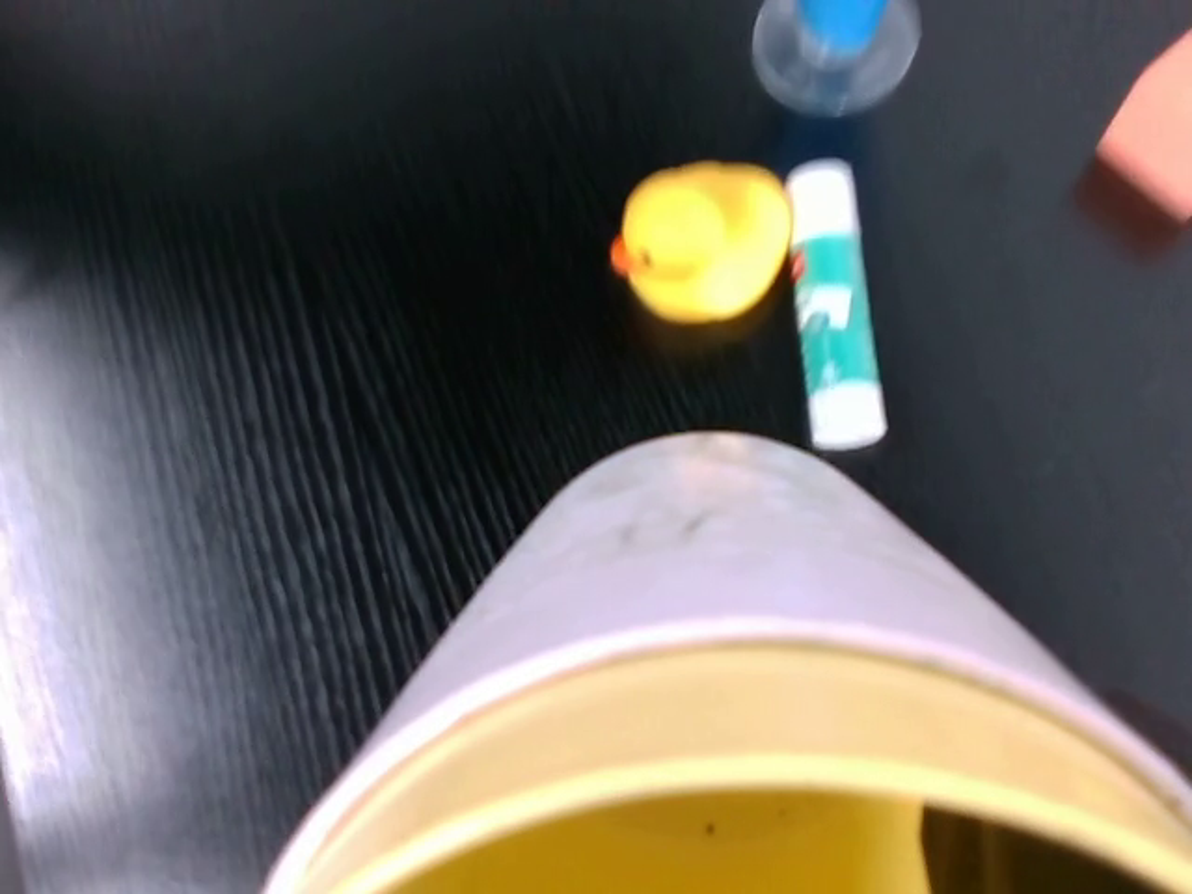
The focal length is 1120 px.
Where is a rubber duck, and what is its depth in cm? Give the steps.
Position in the image: (701, 246)
Edge pixels: (613, 243), (788, 243)
Apparent size = 788 - 613 = 175 px
True size ≈ 5.1 cm
Distance from the camera = focal length × true size / apparent size = 1120 × 5.1 / 175 = 32.6 cm
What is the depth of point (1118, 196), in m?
0.324
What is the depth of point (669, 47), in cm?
34.9
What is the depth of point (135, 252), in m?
0.356
